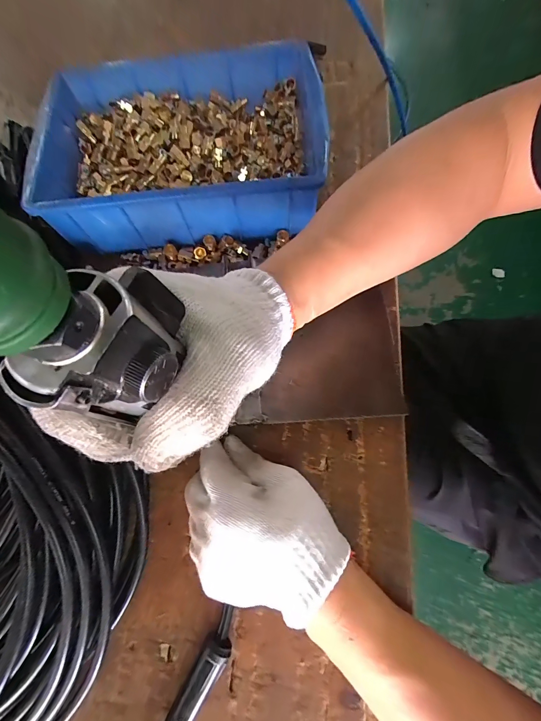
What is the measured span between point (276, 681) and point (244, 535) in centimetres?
14.1

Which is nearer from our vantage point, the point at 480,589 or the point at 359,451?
the point at 359,451

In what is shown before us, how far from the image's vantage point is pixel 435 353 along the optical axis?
17.35 inches

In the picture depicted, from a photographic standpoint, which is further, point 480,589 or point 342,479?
point 480,589

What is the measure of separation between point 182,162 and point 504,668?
1.327 m

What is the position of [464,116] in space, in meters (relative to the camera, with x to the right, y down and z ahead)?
(0.142, -0.179, 0.229)

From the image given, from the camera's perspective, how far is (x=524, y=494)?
1.128 feet

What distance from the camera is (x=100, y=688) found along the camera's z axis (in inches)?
9.69

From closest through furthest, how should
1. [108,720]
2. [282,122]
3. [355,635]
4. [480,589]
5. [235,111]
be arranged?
[355,635] → [108,720] → [282,122] → [235,111] → [480,589]

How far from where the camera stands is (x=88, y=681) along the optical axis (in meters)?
0.244

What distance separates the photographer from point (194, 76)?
36.0 centimetres

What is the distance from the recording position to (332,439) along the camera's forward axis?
0.972ft

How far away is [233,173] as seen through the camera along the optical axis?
34.9 cm

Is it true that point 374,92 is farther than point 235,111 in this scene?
Yes

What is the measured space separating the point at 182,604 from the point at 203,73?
54.2 centimetres

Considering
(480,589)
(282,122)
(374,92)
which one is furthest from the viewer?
(480,589)

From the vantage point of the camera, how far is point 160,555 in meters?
0.272

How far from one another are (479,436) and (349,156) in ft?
1.243

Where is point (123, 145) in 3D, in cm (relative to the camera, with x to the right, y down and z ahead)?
(-17.0, -24.9, 36.2)

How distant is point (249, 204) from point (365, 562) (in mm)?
338

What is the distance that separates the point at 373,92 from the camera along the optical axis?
432 millimetres

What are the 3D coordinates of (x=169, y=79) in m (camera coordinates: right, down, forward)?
(-0.117, -0.327, 0.363)

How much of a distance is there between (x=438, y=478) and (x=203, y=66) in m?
0.540
